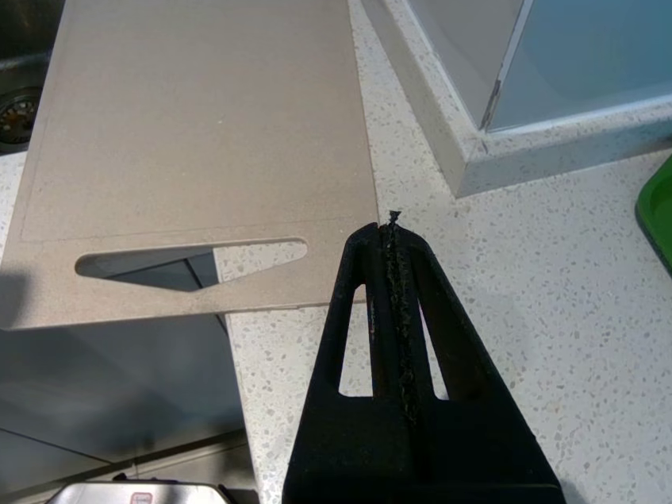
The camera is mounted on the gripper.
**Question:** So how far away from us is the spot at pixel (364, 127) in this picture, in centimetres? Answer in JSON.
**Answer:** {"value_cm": 38.1}

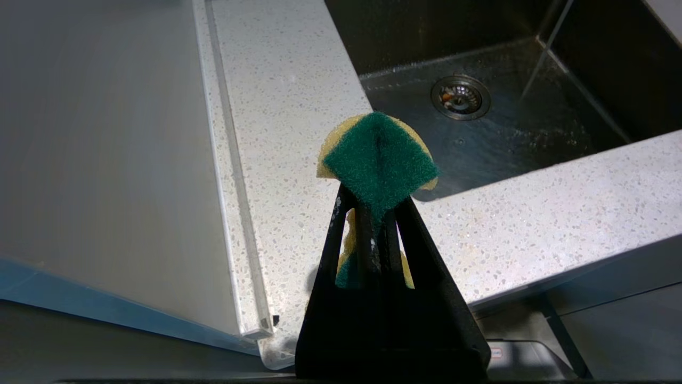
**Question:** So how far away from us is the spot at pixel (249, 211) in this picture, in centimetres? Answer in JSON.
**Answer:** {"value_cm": 33.9}

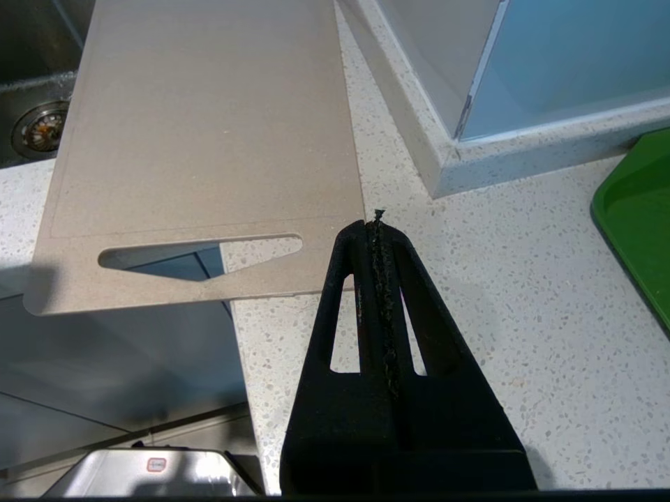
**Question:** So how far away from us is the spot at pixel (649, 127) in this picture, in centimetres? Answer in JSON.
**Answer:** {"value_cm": 35.6}

